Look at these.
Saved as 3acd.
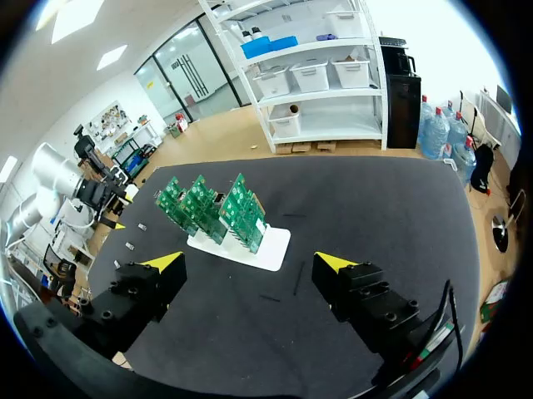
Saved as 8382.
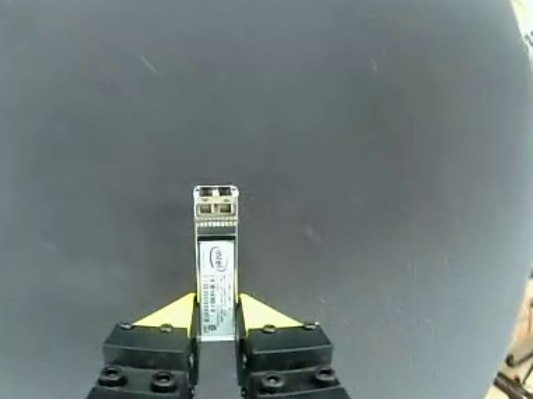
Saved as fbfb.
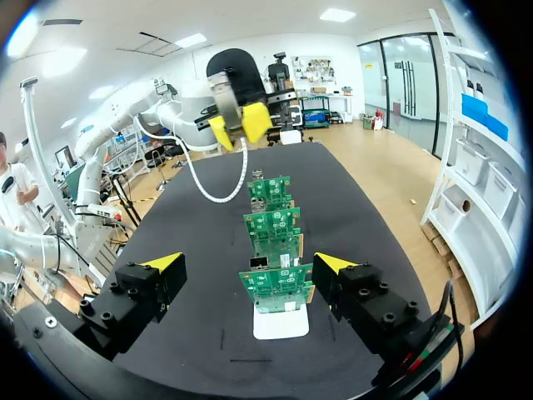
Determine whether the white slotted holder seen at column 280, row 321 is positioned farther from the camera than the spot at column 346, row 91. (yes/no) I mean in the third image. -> No.
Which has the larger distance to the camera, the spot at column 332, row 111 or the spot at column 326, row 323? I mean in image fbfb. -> The more distant is the spot at column 332, row 111.
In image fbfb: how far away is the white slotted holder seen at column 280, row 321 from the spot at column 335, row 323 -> Somewhere around 8.1 cm.
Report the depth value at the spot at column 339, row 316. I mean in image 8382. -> I'd estimate 11.2 cm.
